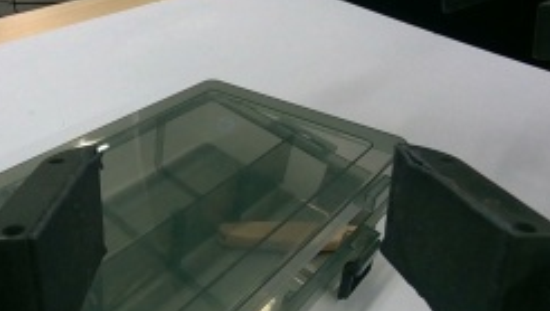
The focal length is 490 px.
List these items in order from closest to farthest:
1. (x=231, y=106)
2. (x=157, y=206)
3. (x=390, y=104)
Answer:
(x=157, y=206)
(x=231, y=106)
(x=390, y=104)

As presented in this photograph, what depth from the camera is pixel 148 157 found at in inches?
11.31

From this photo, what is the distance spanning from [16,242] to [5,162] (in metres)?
0.255

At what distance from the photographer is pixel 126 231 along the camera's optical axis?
254mm

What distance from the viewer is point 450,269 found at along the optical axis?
3.51 inches

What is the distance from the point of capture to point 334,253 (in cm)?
22.4

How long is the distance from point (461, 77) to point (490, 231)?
455 millimetres

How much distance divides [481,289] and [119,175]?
0.228m

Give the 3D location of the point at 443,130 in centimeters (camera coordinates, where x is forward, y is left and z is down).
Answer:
(41.0, -13.3, -2.0)

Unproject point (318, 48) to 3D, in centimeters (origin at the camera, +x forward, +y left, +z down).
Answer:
(50.2, -4.3, -11.0)

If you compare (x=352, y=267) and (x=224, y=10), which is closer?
(x=352, y=267)

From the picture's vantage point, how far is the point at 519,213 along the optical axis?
8.3 cm

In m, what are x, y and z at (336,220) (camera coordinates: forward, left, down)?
(0.202, -0.024, 0.026)

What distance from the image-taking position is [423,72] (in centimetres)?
49.4

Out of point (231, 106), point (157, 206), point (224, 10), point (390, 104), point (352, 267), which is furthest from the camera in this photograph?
point (224, 10)

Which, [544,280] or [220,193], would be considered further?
[220,193]

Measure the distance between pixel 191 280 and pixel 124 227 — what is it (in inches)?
1.98

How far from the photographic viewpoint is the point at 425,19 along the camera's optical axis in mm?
975

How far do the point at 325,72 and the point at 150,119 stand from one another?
8.91 inches

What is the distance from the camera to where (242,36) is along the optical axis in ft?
1.625

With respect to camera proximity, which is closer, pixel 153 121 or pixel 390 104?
pixel 153 121

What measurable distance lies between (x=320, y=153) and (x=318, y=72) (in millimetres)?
189

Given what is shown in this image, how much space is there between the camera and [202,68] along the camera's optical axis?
42.6 centimetres
